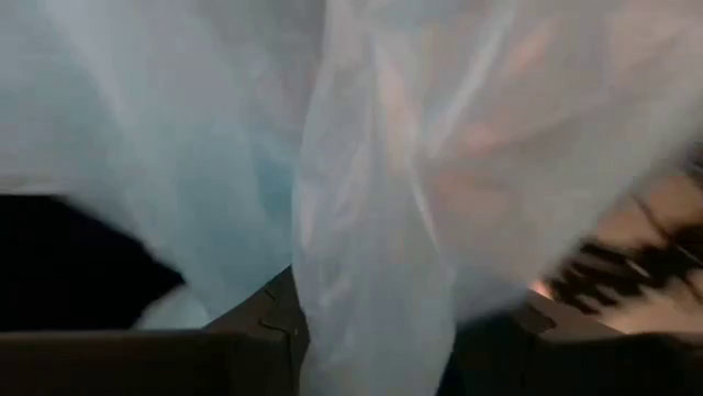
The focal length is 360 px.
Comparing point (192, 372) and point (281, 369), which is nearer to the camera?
point (192, 372)

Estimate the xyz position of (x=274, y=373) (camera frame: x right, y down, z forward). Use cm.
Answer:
(-1.2, 2.6, 5.3)

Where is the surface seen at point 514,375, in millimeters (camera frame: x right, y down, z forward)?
(30, 32, 65)

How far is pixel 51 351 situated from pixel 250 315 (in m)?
0.032

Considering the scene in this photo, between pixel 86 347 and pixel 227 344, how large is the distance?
1.3 centimetres

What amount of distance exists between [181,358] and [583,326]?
0.063 meters

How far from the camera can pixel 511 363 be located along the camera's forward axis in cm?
6.6

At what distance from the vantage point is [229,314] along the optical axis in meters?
0.064

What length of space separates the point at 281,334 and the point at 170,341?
2.6cm

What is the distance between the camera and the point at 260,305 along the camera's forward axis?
0.223 feet

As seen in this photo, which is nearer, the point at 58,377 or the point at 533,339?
the point at 58,377

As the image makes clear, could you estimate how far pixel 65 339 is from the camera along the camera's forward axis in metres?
0.034

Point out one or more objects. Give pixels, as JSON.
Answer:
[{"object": "blue bag", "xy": [372, 319]}]

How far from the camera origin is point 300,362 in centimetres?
7.0

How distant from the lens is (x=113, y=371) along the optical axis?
0.035 m

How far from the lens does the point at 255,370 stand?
0.046m

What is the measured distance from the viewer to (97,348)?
0.034 m
